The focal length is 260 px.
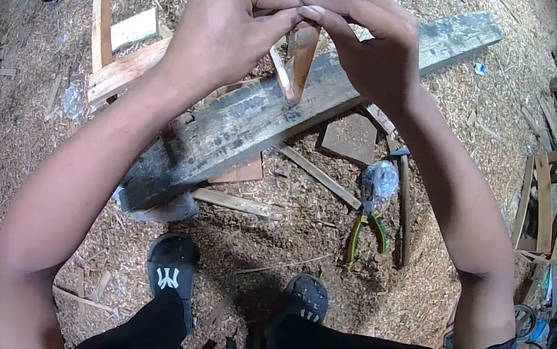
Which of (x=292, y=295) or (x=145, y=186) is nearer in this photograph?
(x=145, y=186)

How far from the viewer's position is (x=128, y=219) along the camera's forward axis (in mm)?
524

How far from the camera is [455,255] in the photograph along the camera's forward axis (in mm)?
237

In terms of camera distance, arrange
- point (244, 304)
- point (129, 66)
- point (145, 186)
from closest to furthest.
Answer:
point (129, 66) < point (145, 186) < point (244, 304)

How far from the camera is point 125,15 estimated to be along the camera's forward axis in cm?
48.7

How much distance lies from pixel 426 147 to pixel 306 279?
433mm

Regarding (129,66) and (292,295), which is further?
(292,295)

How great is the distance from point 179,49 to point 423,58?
54.6 centimetres

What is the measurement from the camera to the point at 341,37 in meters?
0.18

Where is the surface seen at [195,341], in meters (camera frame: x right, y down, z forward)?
(-0.206, 0.427, 0.521)

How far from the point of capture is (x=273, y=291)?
544mm

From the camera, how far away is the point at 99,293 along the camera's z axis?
0.51 meters

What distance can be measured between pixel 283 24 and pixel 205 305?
1.915 feet

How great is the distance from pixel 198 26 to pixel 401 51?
147 mm

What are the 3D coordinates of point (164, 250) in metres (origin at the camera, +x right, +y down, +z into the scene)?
(-0.250, 0.167, 0.503)

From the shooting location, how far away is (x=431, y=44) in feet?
1.56

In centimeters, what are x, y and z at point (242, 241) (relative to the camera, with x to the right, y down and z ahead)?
(-7.9, 14.8, 54.3)

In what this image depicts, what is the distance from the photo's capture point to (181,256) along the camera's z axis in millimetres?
504

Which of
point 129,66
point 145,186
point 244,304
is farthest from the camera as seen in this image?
point 244,304

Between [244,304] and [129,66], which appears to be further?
[244,304]

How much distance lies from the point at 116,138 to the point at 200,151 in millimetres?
291

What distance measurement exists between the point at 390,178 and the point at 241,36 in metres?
0.48

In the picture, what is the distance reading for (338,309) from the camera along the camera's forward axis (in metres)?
0.57
